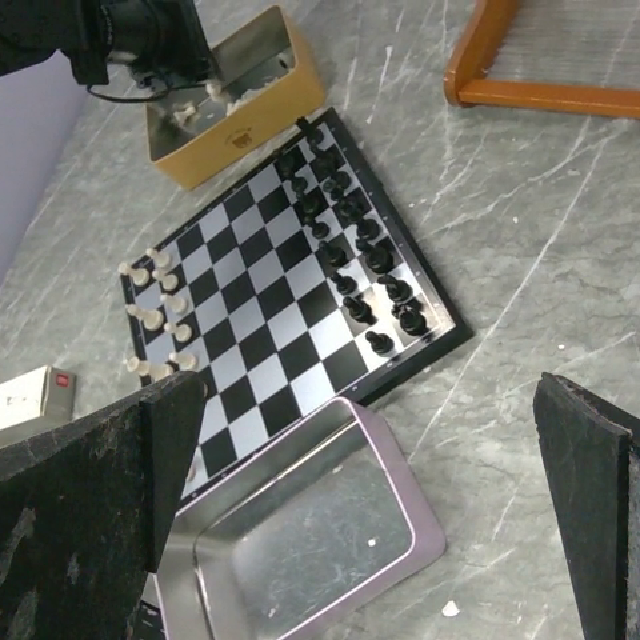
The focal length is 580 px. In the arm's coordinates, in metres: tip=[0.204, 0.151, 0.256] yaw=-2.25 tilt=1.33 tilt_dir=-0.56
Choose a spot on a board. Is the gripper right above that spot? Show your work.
Board: at (278, 346)
Going straight down, the gripper lands at: (557, 503)
Offset right in the picture ~ -0.206 m
Offset up in the picture ~ 0.133 m
Picture right, in the arm's axes = (cos(yaw), sin(yaw)) = (cos(-2.25), sin(-2.25)) = (-0.628, -0.778)
Picture up, in the arm's axes = (-sin(yaw), cos(yaw)) = (0.778, -0.628)
Move = offset right * picture right + offset up * picture up = -0.206 * (-0.628, -0.778) + 0.133 * (0.778, -0.628) = (0.233, 0.077) m
Goal = tip + move = (0.204, 0.151) + (0.233, 0.077) = (0.437, 0.228) m
Length of the move = sqrt(0.233**2 + 0.077**2) = 0.245 m
Lined up (within 0.02 m)? 0.245 >= 0.02, so no
